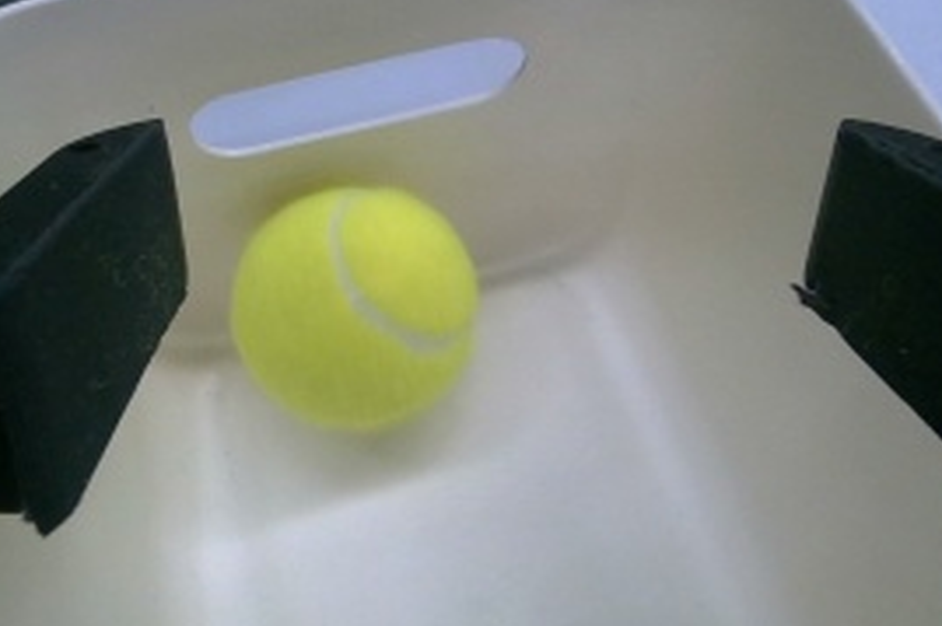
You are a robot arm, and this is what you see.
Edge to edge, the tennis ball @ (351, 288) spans 6.8 cm.
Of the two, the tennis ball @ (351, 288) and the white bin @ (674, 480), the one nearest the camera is the tennis ball.
